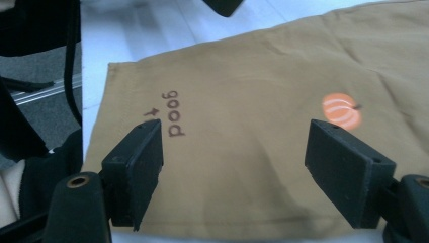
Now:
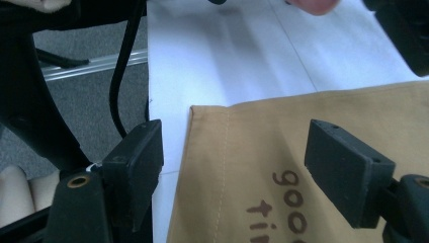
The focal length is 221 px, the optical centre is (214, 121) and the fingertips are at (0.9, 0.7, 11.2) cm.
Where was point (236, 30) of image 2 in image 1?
[143, 17]
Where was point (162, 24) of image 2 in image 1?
[91, 20]
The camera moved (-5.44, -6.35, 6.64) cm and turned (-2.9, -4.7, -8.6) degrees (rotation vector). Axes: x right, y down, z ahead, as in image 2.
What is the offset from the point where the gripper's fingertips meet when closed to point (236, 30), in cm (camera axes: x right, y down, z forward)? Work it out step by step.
In image 1: (143, 17)
Lens distortion: small
Without the rotation = (143, 17) rotated by (2.9, 4.7, 8.6) degrees = (178, -3)
Parallax in x = 178 - 236 = -58 px
Pixels from centre = 178 - 214 = -36 px
Depth = (focal length · move right - pixels from centre · move ahead) / parallax = (221 · (-5.44) - (-36) · 6.64) / (-58) = (-1202.24 - (-239.04)) / (-58) = -963.2 / (-58) = 16.6 cm
Right of the camera = (x - centre x) · depth / focal length = (236 - 214) · 16.6 / 221 = 1.7 cm
Down from the camera = (y - centre y) · depth / focal length = (30 - 121) · 16.6 / 221 = -6.8 cm
Offset = (right, down, depth) - fingertips = (1.7, -6.8, 16.6) - (0.9, 0.7, 11.2) = (0.8, -7.5, 5.4) cm
If I closed now, would that point be between the fingertips? no
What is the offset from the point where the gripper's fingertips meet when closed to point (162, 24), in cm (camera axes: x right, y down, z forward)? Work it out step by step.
In image 1: (91, 20)
Lens distortion: small
Without the rotation = (91, 20) rotated by (2.9, 4.7, 8.6) degrees = (128, -5)
Parallax in x = 128 - 162 = -34 px
Pixels from centre = 128 - 214 = -86 px
Depth = (focal length · move right - pixels from centre · move ahead) / parallax = (221 · (-5.44) - (-86) · 6.64) / (-34) = (-1202.24 - (-571.04)) / (-34) = -631.2 / (-34) = 18.6 cm
Right of the camera = (x - centre x) · depth / focal length = (162 - 214) · 18.6 / 221 = -4.4 cm
Down from the camera = (y - centre y) · depth / focal length = (24 - 121) · 18.6 / 221 = -8.2 cm
Offset = (right, down, depth) - fingertips = (-4.4, -8.2, 18.6) - (0.9, 0.7, 11.2) = (-5.3, -8.9, 7.4) cm
If I closed now, would that point be between the fingertips? no
